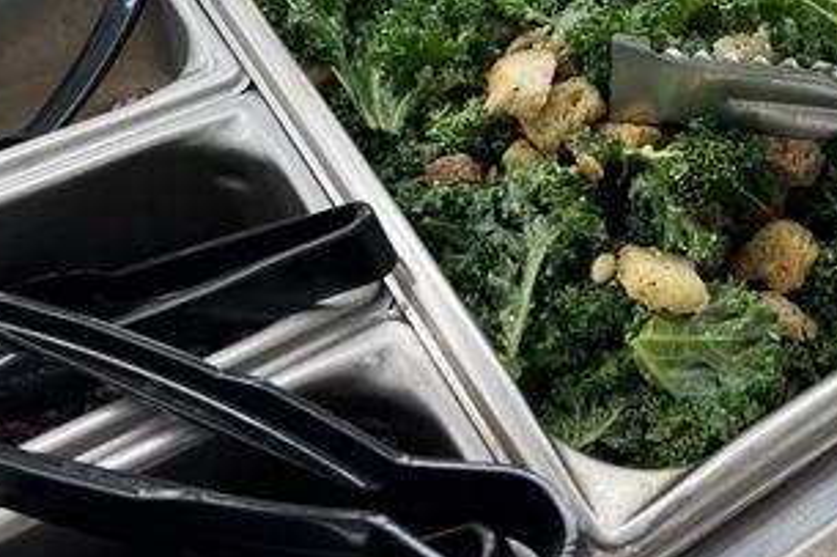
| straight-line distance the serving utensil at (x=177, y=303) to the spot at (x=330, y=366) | 2.3 inches |
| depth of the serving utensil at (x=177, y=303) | 19.9 inches |
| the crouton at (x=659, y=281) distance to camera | 21.6 inches |
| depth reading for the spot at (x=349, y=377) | 20.9 inches |
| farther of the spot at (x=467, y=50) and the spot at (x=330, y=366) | the spot at (x=467, y=50) |
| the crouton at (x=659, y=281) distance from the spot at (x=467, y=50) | 5.3 inches |
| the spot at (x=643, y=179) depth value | 22.6 inches |
